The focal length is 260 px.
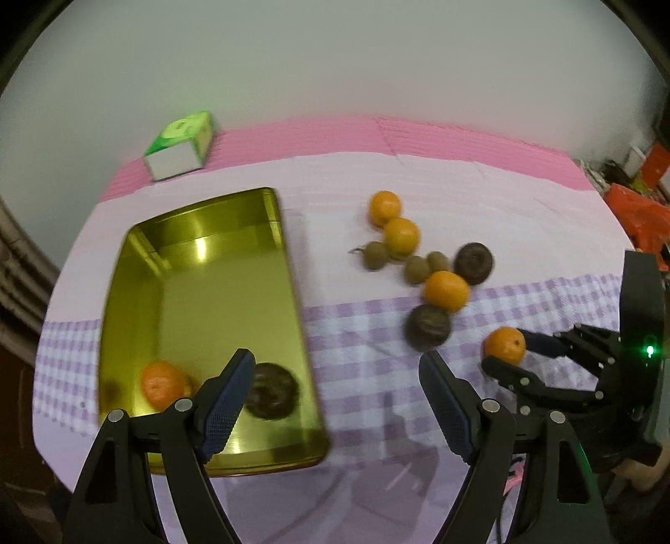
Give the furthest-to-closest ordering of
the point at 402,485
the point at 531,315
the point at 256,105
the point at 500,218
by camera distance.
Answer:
1. the point at 256,105
2. the point at 500,218
3. the point at 531,315
4. the point at 402,485

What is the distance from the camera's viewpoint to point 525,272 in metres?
0.244

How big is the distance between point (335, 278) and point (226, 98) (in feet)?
1.329

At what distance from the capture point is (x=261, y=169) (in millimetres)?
331

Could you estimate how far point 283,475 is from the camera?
14.4cm

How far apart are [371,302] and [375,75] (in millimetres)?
416

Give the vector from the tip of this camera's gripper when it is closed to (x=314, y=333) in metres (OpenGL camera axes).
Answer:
(-0.017, -0.006, -0.076)

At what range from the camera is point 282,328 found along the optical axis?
0.681ft

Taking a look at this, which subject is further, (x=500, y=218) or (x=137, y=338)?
(x=500, y=218)

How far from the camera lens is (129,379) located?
166 millimetres

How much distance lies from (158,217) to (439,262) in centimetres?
28.4

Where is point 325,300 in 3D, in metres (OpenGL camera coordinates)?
(-0.008, -0.015, -0.222)

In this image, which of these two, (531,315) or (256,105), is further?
(256,105)

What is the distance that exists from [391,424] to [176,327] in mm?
202

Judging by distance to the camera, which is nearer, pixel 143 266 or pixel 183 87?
pixel 143 266

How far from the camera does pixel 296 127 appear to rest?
0.401m

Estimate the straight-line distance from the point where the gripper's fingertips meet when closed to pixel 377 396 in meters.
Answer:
0.077

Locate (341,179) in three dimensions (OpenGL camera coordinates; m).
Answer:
(0.008, 0.134, -0.315)

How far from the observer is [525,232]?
278mm

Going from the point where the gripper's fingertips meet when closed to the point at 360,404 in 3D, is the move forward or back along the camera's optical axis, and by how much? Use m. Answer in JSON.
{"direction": "forward", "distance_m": 0.045}

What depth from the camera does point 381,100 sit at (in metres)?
0.397

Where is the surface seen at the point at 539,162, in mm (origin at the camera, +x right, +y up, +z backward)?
(474, 279, -407)

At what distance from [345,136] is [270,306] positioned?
32.2cm

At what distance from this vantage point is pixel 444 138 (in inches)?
15.80

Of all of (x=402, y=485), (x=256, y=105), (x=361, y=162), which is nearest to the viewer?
(x=402, y=485)

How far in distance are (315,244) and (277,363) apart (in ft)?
0.401

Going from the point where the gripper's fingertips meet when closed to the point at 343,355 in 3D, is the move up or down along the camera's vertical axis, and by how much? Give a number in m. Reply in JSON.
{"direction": "down", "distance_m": 0.022}
